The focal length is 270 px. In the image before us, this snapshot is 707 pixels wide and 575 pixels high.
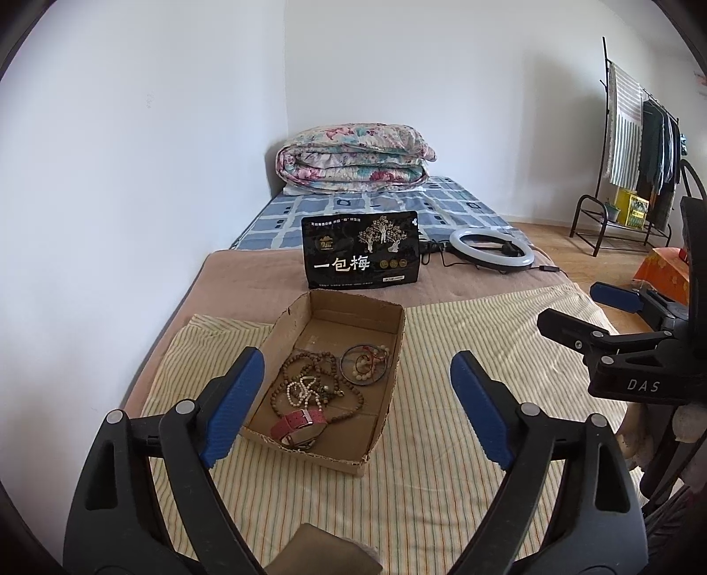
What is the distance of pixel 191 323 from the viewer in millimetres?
448

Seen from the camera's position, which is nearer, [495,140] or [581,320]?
[581,320]

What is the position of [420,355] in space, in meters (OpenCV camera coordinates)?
(0.101, 0.118, 0.403)

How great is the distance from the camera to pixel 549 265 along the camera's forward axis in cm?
63.7

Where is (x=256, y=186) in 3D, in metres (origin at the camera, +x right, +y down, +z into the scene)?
(-0.402, -0.383, 1.030)

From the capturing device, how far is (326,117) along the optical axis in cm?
144.9

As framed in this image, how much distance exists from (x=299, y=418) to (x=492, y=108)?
6.444ft

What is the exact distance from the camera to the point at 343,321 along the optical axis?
1.505 ft

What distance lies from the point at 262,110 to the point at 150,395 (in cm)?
115.7

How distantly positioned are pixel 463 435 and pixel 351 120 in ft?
5.462

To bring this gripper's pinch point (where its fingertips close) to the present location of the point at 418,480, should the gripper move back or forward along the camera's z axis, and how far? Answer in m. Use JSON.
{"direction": "forward", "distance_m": 0.110}

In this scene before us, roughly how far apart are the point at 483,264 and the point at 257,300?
1.700 feet

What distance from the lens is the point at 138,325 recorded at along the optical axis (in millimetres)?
380

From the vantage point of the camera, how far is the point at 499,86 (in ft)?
4.220

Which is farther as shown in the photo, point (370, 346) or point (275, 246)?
point (275, 246)

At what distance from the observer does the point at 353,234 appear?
0.532 m

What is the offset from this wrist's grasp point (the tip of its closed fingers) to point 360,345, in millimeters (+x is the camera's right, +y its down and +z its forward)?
(9, 67, 282)

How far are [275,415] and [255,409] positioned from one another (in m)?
0.029

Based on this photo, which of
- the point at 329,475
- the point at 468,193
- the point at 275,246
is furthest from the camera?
the point at 468,193

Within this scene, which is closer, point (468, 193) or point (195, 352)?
point (195, 352)

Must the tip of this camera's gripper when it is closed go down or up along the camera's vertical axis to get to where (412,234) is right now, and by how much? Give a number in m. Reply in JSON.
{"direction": "up", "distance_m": 0.125}

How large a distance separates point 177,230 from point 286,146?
732 mm

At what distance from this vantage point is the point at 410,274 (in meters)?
0.563

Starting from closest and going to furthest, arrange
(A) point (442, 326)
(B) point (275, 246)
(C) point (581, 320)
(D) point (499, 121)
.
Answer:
(C) point (581, 320)
(A) point (442, 326)
(B) point (275, 246)
(D) point (499, 121)

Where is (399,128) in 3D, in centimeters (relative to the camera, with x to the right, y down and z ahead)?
(20.7, -69.3, 110.3)

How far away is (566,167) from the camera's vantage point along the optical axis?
5.050ft

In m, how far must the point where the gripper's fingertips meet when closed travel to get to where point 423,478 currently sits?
0.233
